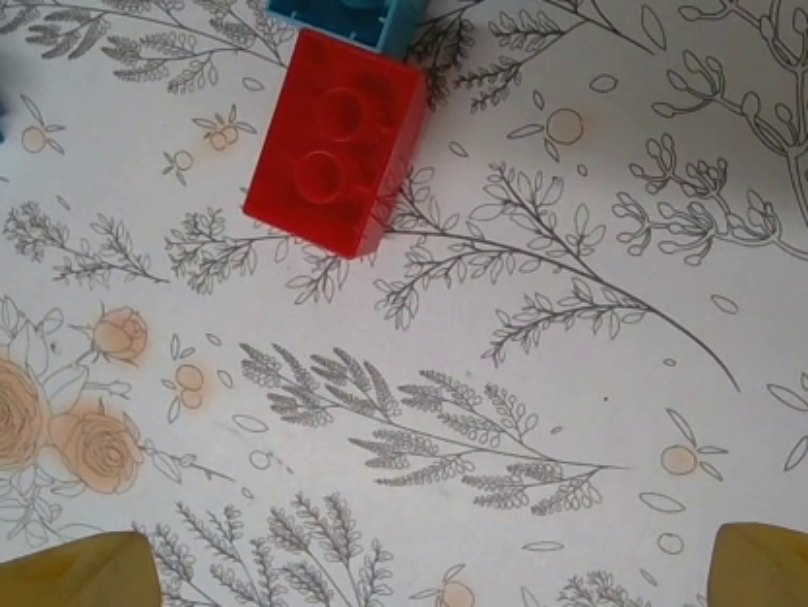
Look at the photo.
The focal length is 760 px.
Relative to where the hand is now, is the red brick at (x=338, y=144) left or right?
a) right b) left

b

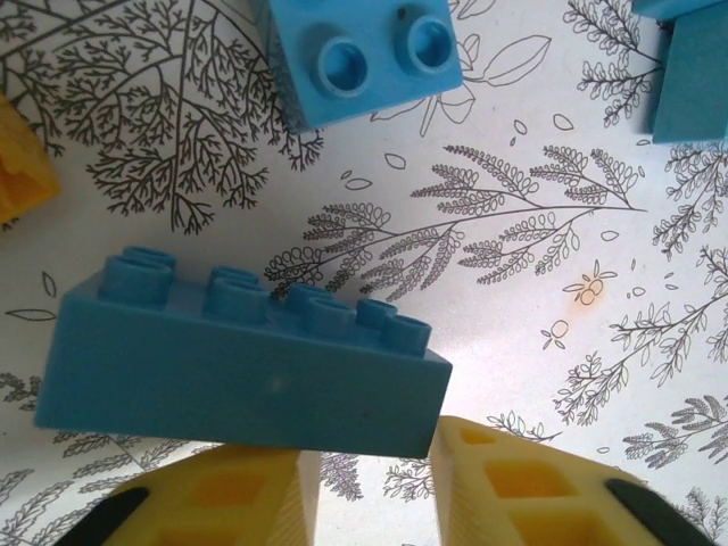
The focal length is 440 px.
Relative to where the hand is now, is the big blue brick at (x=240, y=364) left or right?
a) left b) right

a

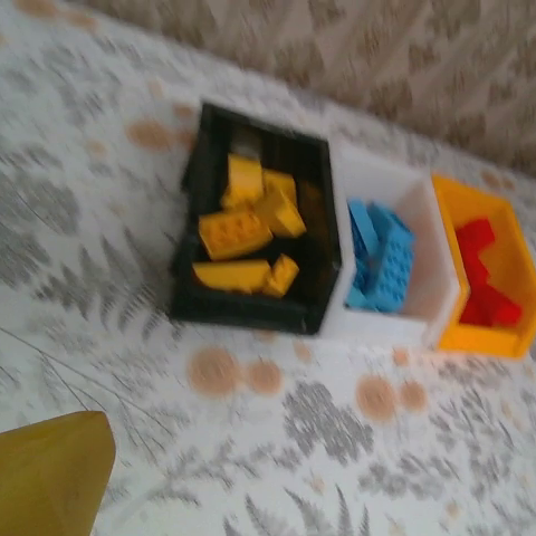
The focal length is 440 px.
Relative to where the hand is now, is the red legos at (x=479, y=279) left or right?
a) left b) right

b

